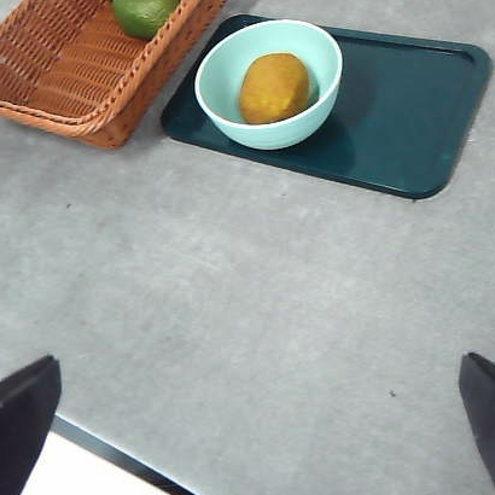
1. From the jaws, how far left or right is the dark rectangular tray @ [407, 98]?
right by 5.0in
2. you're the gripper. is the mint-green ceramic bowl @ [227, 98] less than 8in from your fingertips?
nope
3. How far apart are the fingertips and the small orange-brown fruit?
13.9in
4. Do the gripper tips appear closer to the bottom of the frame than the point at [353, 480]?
nope
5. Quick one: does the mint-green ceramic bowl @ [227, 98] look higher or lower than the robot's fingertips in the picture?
higher
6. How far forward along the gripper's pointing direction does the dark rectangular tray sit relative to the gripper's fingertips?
14.7in
